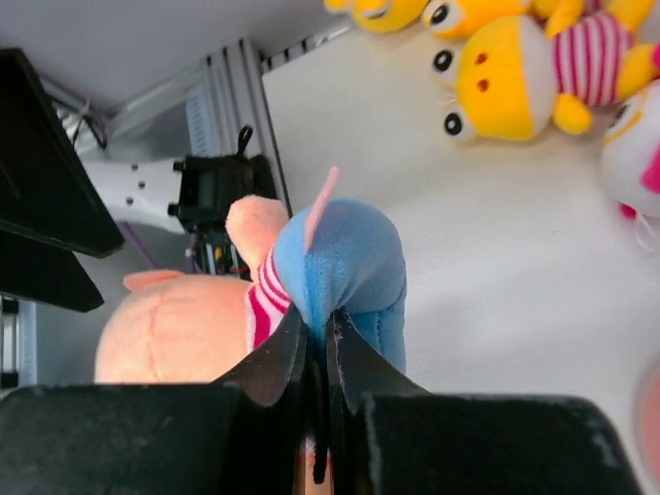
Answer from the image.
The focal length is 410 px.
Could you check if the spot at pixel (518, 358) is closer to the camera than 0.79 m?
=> yes
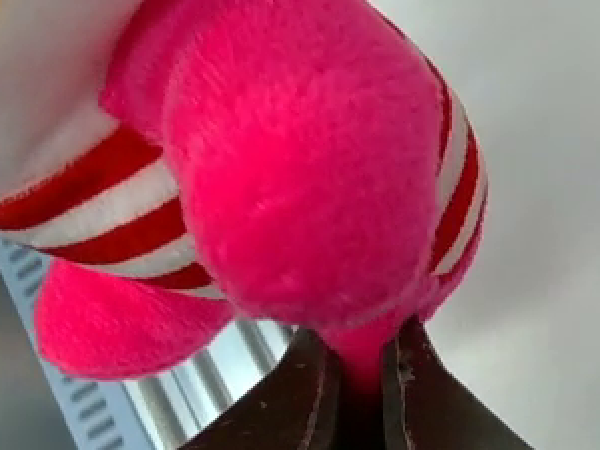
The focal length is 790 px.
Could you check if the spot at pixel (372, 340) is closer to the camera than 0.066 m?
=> no
